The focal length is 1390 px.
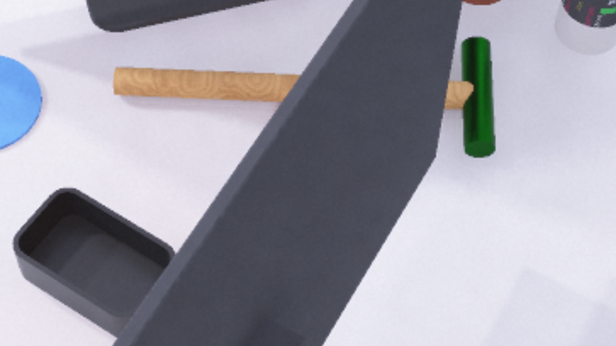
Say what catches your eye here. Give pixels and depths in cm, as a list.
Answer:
- hammer (275, 85): 119.0 cm

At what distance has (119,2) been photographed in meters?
1.253

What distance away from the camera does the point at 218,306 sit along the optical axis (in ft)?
2.279

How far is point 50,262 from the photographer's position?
1.121 metres

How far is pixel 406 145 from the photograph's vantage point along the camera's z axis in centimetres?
94.7
